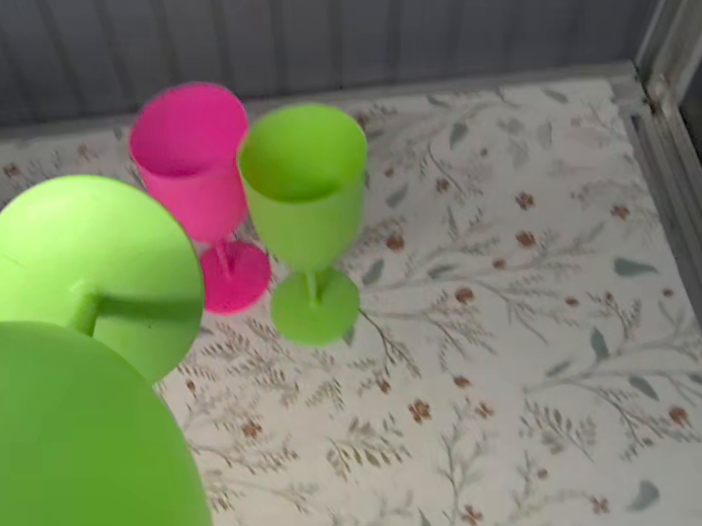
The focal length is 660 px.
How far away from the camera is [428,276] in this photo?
1.902 ft

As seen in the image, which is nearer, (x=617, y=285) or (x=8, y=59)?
(x=617, y=285)

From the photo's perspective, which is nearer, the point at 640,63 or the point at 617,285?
the point at 617,285

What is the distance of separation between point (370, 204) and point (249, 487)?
0.881 ft

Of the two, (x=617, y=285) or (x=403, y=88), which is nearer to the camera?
(x=617, y=285)

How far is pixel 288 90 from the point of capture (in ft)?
2.430

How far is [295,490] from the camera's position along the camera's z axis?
0.474 meters

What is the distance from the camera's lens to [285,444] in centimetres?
49.5

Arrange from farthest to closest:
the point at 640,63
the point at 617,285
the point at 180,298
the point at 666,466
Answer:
the point at 640,63 → the point at 617,285 → the point at 666,466 → the point at 180,298

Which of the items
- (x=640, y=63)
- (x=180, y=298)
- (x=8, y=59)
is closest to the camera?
(x=180, y=298)

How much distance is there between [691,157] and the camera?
27.55 inches

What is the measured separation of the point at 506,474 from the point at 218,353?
0.235 m

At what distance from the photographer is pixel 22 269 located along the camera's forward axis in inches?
6.51

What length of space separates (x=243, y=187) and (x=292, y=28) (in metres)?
0.275

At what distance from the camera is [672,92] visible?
73.2 centimetres

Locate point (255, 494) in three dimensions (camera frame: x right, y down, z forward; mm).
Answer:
(-74, 161, 472)

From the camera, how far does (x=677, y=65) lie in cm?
72.1

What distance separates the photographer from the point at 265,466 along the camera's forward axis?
1.591ft

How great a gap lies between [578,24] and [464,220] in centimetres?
23.8

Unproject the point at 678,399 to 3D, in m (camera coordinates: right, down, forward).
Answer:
(0.224, 0.094, 0.515)

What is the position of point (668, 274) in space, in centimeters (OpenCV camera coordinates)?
(23.8, 1.3, 57.6)

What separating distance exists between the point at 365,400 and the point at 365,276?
0.359 ft

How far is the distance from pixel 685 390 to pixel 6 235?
1.604 ft
